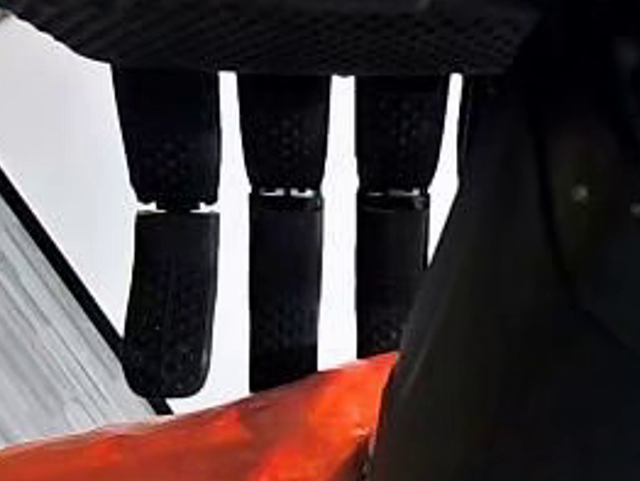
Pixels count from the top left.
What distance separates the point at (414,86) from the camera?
5.2 in.
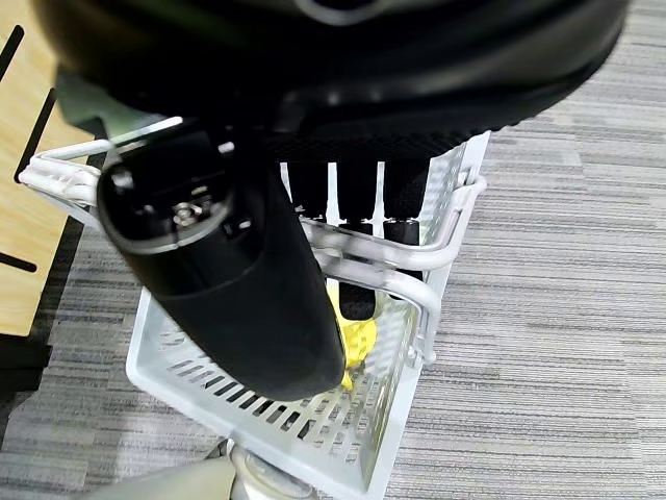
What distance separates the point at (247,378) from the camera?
3.5 in.
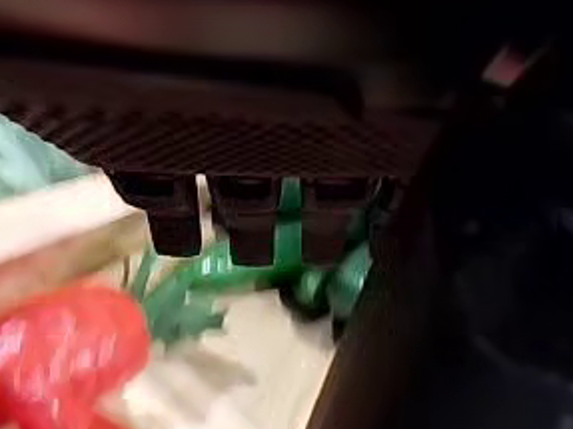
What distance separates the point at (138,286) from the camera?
9.8 in.
